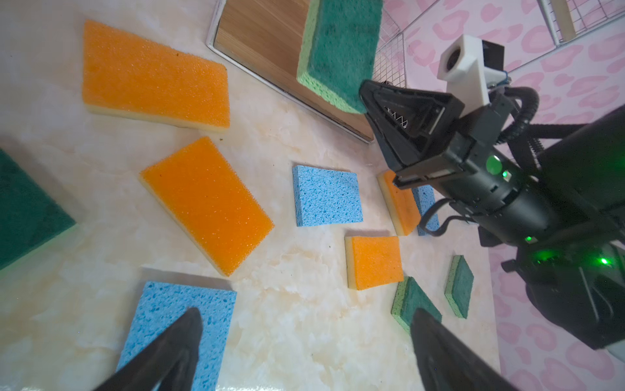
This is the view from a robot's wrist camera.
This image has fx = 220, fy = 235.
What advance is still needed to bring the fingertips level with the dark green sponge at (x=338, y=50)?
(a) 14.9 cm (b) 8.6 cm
(a) 14.9 cm
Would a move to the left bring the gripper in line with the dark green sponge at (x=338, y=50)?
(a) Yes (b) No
(b) No
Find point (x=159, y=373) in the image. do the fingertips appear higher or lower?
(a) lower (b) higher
(b) higher
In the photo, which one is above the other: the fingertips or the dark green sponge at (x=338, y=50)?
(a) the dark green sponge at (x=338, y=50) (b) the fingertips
(a) the dark green sponge at (x=338, y=50)
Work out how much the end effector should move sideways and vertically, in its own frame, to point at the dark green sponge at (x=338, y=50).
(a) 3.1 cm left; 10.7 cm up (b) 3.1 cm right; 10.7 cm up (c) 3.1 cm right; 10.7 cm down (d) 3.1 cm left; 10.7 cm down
(b) 3.1 cm right; 10.7 cm up
